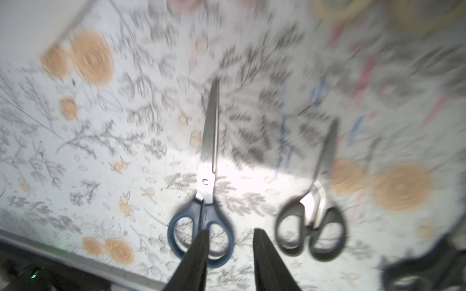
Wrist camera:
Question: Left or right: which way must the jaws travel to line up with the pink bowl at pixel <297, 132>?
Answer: no pink bowl in view

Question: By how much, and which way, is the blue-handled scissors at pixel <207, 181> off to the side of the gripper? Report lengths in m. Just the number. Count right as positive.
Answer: -0.023

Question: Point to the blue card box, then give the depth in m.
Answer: not in this picture

